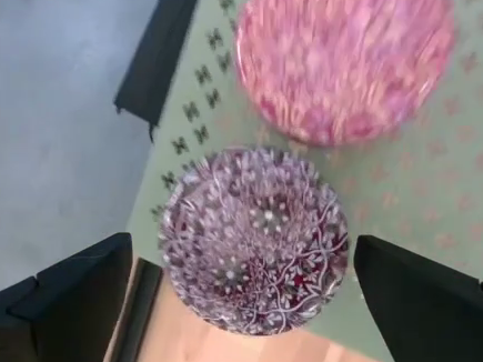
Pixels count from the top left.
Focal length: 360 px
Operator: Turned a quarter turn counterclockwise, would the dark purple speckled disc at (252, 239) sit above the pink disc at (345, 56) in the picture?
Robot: no
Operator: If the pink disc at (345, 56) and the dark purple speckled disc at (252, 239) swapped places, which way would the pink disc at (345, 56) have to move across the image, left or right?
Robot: left
